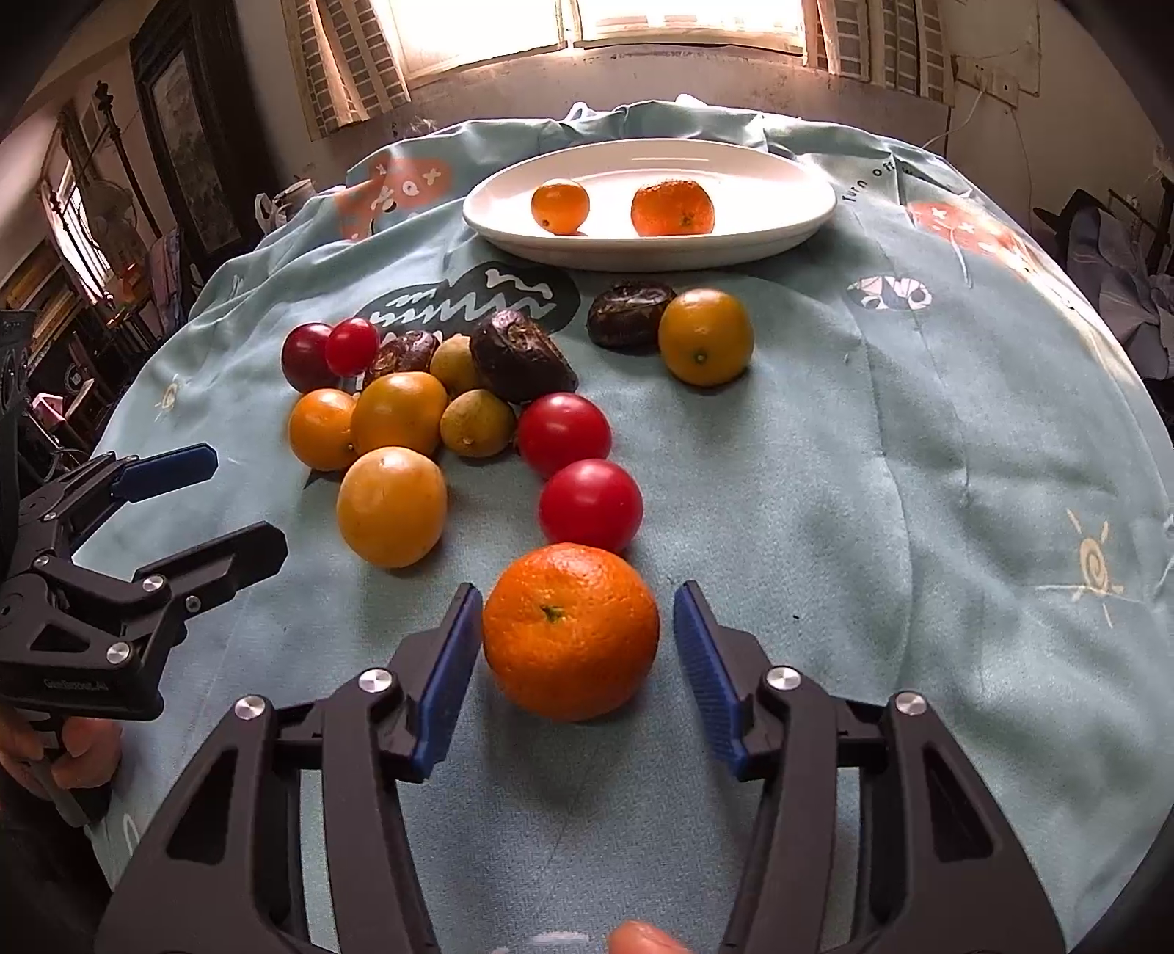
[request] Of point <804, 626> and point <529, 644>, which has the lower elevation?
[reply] Point <804, 626> is lower.
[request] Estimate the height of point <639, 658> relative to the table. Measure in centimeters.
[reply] Its height is 1.9 cm.
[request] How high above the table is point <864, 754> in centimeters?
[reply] Its height is 3.6 cm.
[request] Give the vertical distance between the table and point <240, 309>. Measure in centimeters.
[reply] Its height is 2.0 cm.
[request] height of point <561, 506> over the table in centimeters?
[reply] Its height is 1.8 cm.
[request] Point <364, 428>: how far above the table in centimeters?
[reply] Its height is 1.9 cm.
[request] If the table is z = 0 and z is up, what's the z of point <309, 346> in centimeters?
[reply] Its height is 2.6 cm.
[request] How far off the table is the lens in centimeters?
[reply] It's 12.1 cm up.
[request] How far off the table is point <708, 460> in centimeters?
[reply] It's 0.0 cm up.
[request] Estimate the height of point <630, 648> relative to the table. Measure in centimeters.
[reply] Its height is 2.3 cm.
